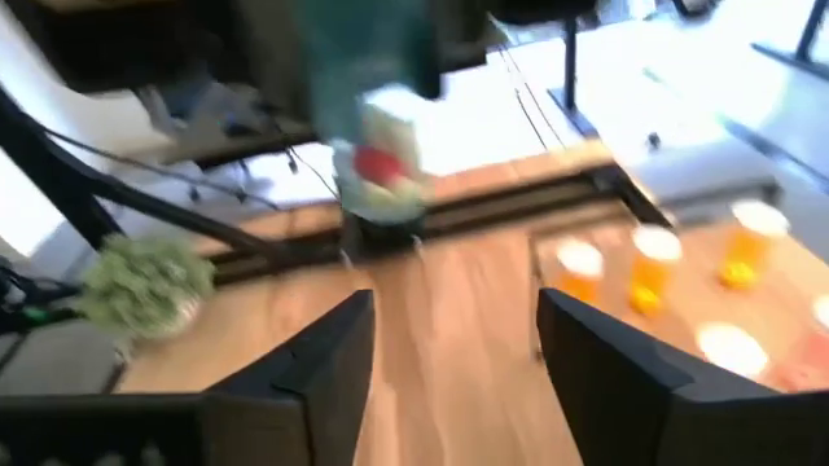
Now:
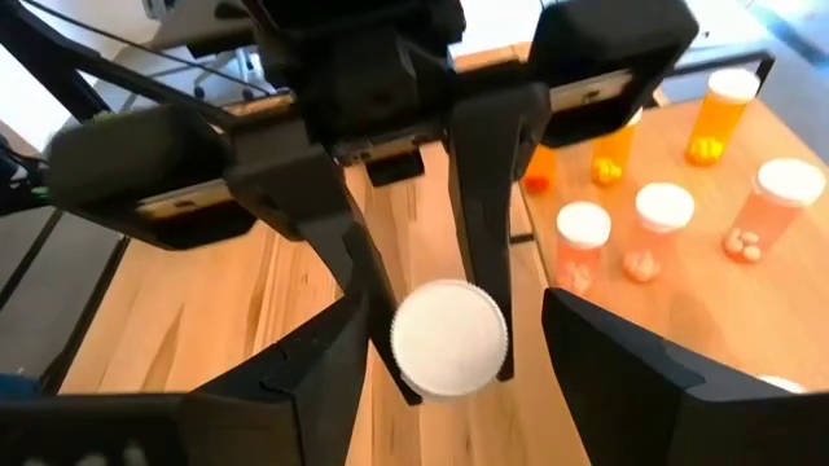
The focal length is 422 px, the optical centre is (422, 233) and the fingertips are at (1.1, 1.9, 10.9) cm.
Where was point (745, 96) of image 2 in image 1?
[776, 231]
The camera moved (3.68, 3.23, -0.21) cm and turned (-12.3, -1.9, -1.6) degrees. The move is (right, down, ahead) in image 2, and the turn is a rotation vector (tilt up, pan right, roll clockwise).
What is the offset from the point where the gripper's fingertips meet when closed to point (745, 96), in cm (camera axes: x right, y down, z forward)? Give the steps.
In image 1: (776, 231)
Lens distortion: small
With the camera's turn undone = (776, 231) rotated by (12.3, 1.9, 1.6) degrees = (810, 148)
Parallax in x = 810 - 745 = 65 px
Pixels from centre = 810 - 422 = 388 px
Depth = (focal length * move right - pixels from centre * move ahead) / parallax = (422 * 3.68 - 388 * (-0.21)) / 65 = (1552.96 - (-81.48)) / 65 = 1634.44 / 65 = 25.1 cm
Right of the camera ~ 19.5 cm
Down from the camera ~ -8.3 cm
Offset = (right, down, depth) - fingertips = (19.5, -8.3, 25.1) - (1.1, 1.9, 10.9) = (18.4, -10.2, 14.2) cm
Between the fingers? no
